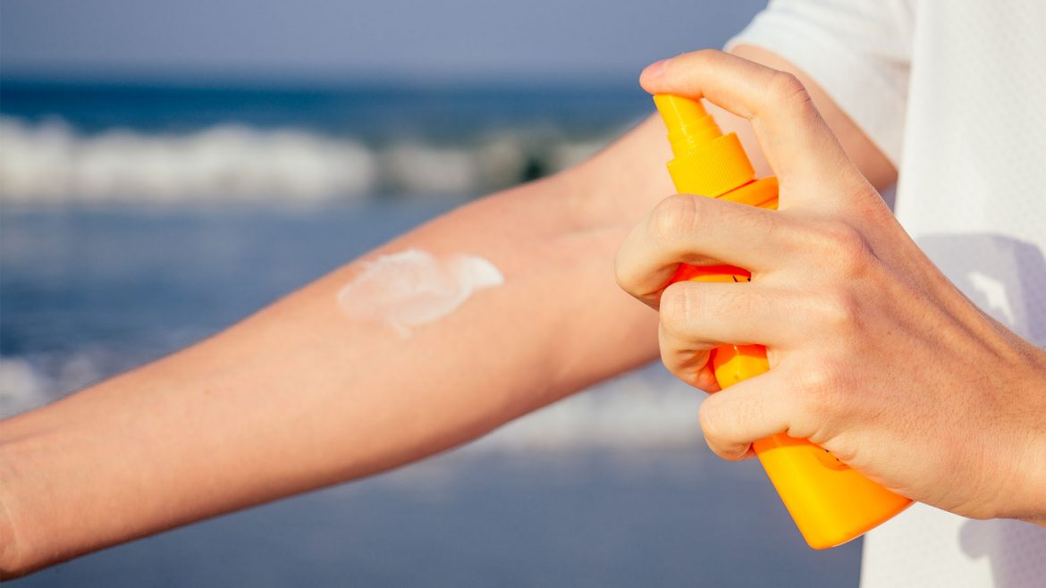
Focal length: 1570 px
How far into the scene is the white sunscreen blob, counting from the camera?
(A) 0.666 m (B) 0.296 m (C) 0.444 m (D) 0.197 m
(A)
Can you estimate how far the yellow spray nozzle seen at (702,148) is from the white sunscreen blob seen at (416,287)?
(A) 0.191 m (B) 0.843 m (C) 0.401 m
(A)
The yellow spray nozzle — depth?
(A) 0.513 m (B) 0.773 m
(A)
Quick one: depth of the spot at (981,33)?
(A) 0.328 m (B) 0.601 m (C) 0.179 m (D) 1.102 m
(B)
Distance of the spot at (989,237) from the lens?
(A) 0.108 m (B) 0.593 m (C) 0.190 m (D) 0.336 m
(B)
In this picture, how far from the camera is the spot at (881,5)?
(A) 1.271 m (B) 0.319 m (C) 0.637 m
(C)
What distance separates the spot at (1005,70) from the camera?
(A) 1.262 m (B) 0.599 m
(B)
